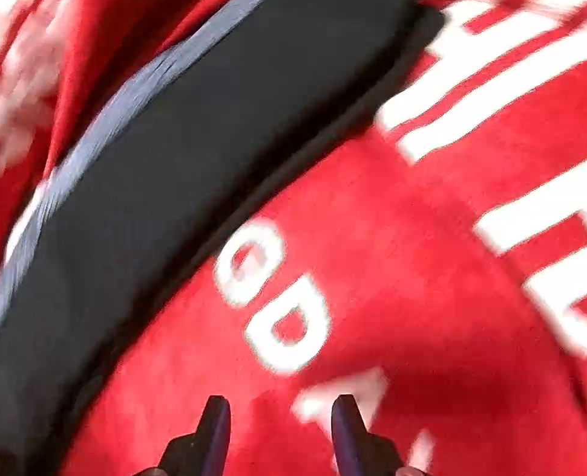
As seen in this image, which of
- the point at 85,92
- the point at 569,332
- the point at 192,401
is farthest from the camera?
the point at 85,92

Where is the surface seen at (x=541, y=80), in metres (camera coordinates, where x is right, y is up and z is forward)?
(0.113, 0.080, 0.135)

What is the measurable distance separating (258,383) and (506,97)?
17.6 cm

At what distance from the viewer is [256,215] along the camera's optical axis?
18.7 centimetres

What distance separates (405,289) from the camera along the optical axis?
15.1cm

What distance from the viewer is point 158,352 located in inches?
7.29

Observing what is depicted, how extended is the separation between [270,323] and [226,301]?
0.087ft

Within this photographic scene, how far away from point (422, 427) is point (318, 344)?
0.188 ft

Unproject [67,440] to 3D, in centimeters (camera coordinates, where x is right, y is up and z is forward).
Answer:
(-16.8, -14.1, 20.8)

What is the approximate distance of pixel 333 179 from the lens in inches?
7.22

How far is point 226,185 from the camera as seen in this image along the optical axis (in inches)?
7.68

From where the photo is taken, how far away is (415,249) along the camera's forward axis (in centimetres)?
15.6

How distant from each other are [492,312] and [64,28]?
339mm

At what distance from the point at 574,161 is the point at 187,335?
7.89 inches

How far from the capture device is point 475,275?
14.0 centimetres

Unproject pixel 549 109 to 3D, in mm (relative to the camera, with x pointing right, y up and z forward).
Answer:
(111, 63, 131)

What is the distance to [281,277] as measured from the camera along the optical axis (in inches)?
6.73

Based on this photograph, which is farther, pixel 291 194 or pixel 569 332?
pixel 291 194

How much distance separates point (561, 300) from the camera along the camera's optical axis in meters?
0.122

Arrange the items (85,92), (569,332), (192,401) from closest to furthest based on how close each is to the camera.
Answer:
(569,332) → (192,401) → (85,92)

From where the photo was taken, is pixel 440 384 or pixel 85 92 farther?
pixel 85 92

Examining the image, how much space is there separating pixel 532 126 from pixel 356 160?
8.8cm

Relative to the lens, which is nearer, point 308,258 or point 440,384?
point 440,384
